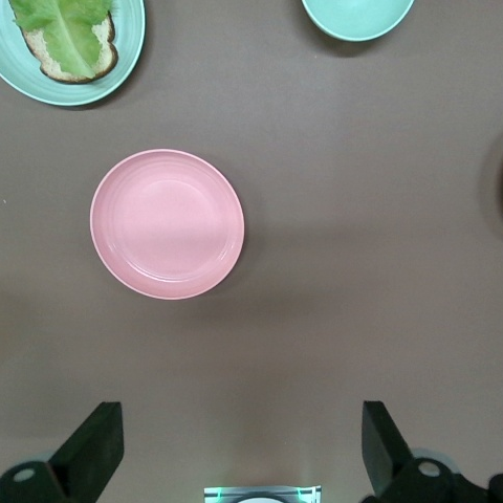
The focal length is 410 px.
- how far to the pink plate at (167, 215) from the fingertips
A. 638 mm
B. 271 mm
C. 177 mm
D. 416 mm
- D
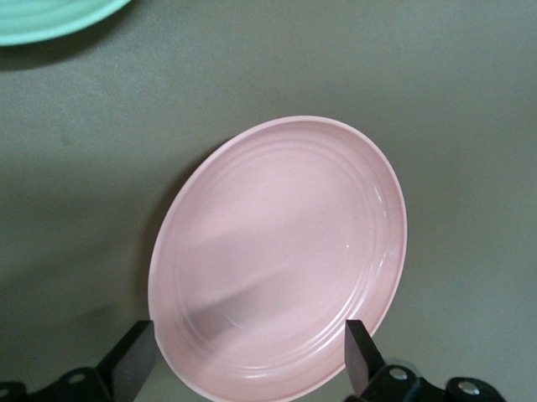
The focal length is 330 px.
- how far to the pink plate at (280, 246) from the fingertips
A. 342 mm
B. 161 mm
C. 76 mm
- C
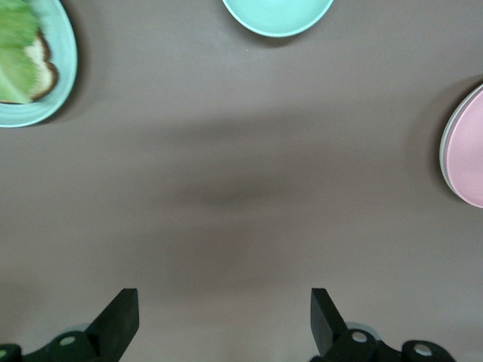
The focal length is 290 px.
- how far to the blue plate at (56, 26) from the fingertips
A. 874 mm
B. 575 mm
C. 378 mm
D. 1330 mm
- C
